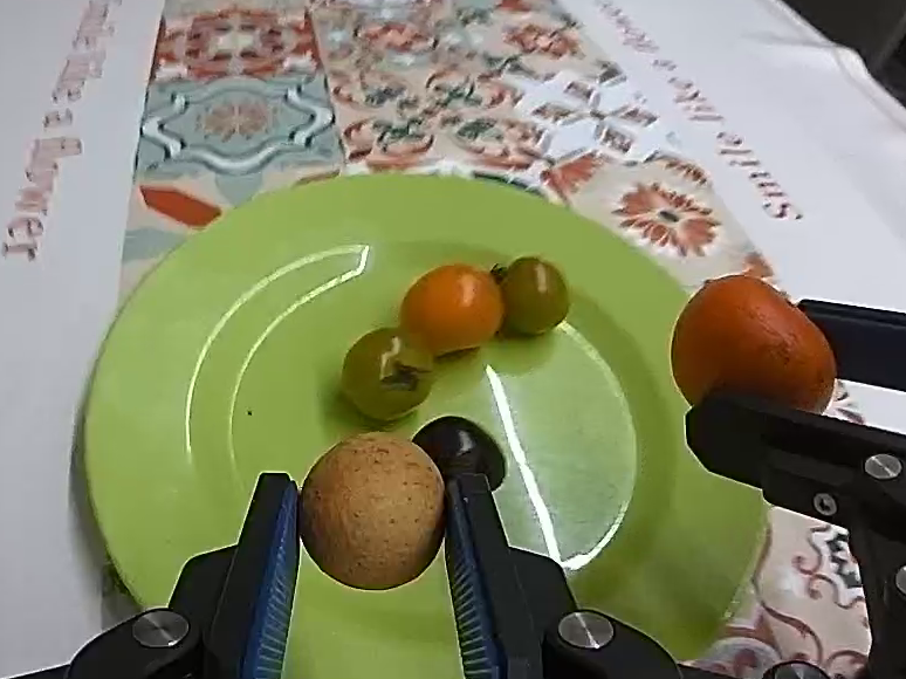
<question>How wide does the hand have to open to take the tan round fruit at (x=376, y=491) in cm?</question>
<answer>2.3 centimeters</answer>
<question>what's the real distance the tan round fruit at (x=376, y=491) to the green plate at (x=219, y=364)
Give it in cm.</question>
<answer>12.8 centimeters</answer>
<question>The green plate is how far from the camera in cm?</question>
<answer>23.2 centimeters</answer>
